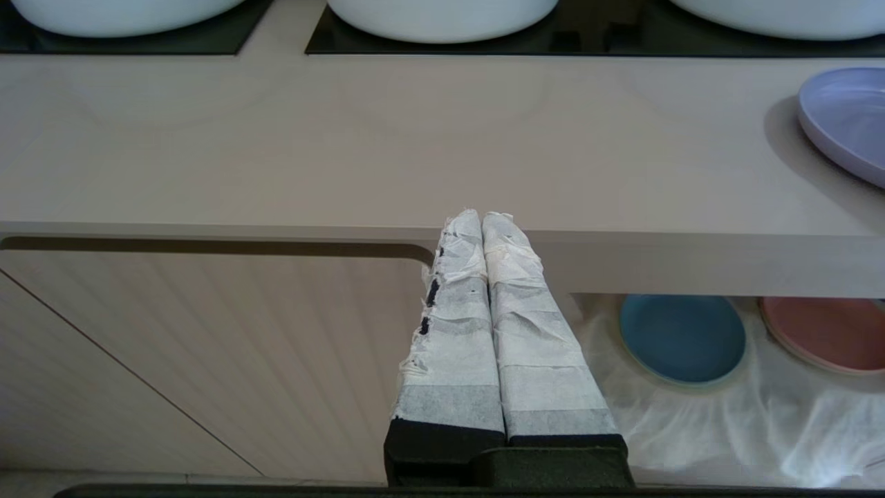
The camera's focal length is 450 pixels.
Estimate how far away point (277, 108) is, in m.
0.44
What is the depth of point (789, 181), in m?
0.36
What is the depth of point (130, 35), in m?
0.54
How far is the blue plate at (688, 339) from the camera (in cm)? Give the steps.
Actual size ≈ 18.4 cm
Edges: (621, 338), (746, 341)
Size in the image = sqrt((746 - 621)^2 + (341 - 338)^2) = 125 px
Distance from the camera = focal length * actual size / size in the image = 450 * 18.4 / 125 = 66.2 cm
